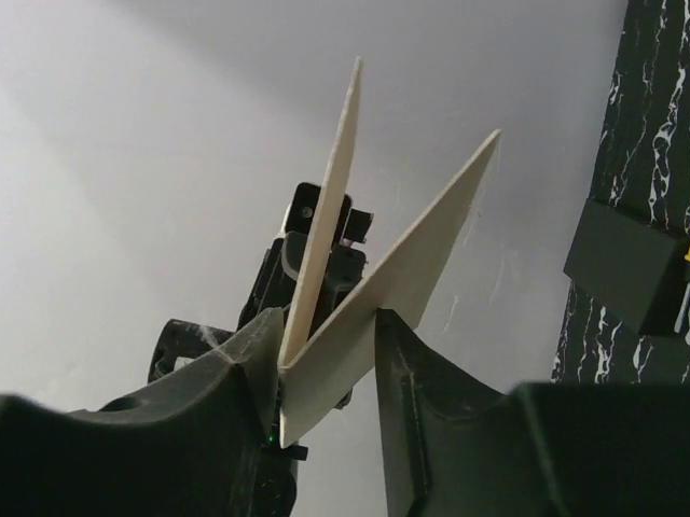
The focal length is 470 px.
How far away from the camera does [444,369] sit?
93 millimetres

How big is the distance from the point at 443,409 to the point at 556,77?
2.213ft

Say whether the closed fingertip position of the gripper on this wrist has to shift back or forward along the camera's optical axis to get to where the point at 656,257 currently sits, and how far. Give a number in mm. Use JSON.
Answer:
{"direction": "forward", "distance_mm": 294}

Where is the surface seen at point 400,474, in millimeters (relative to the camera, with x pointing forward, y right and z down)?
(88, 11, 41)

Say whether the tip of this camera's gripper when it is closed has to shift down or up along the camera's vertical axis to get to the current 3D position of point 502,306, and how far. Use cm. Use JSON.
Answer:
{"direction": "down", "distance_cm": 5.1}

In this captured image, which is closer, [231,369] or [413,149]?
[231,369]

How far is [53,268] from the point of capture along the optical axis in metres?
0.629

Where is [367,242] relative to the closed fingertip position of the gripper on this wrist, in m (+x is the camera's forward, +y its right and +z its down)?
(0.498, 0.037, -0.041)

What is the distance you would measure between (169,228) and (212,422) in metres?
0.598

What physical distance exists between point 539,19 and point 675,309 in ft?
1.338

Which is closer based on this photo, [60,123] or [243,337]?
[243,337]

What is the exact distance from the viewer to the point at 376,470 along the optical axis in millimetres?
707

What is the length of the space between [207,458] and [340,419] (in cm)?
65.1

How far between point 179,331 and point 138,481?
0.292 metres

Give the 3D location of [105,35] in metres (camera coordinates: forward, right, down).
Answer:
(0.584, -0.300, -0.279)

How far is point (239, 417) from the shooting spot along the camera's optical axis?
0.092 m

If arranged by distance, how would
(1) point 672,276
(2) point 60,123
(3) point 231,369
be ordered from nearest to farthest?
(3) point 231,369 → (1) point 672,276 → (2) point 60,123

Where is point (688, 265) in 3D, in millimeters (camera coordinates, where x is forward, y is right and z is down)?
(416, 311, 6)

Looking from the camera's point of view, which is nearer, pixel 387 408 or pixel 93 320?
pixel 387 408

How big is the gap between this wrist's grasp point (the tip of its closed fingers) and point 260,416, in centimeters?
4.4

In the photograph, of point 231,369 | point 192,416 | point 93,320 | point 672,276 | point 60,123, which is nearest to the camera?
point 192,416

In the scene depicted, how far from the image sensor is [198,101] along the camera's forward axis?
603 mm

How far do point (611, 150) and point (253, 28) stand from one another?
471 mm

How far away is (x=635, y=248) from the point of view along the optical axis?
1.546 feet

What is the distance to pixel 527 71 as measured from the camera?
62.1 cm

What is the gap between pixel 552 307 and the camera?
658 millimetres

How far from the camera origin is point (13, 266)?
24.66 inches
